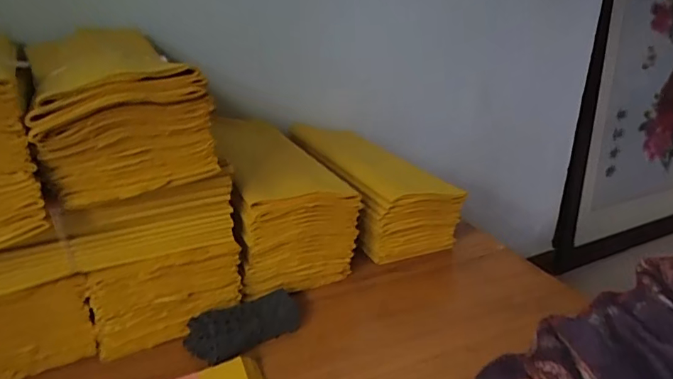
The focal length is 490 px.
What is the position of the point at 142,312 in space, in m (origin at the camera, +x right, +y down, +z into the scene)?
(-0.190, 0.120, 0.475)

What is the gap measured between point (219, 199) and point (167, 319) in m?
0.132

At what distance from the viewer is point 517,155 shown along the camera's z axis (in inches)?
46.22

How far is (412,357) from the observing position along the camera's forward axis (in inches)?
18.69

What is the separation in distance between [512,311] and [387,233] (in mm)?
169

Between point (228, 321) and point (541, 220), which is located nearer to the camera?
point (228, 321)

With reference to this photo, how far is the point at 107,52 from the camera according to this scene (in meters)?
0.491

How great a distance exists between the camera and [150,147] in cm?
41.6

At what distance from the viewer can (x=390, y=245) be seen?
62.0 cm

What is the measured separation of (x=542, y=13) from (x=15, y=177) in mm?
933

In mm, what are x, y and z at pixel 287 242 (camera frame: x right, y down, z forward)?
(-55, 59, 538)

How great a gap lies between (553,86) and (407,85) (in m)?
0.594

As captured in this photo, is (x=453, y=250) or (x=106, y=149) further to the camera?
(x=453, y=250)

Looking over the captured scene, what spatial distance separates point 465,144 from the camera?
1.031 m

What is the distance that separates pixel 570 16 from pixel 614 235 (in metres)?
0.829

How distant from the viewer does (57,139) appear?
0.374 meters

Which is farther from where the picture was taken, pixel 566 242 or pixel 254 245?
pixel 566 242

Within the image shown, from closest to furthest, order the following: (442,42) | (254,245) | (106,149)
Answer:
(106,149)
(254,245)
(442,42)

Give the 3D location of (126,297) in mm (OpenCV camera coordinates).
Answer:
(-200, 102, 462)

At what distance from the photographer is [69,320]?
447 mm

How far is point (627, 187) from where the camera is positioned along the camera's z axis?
1.545 meters

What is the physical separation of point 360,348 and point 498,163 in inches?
31.18

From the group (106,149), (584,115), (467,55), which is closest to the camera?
(106,149)
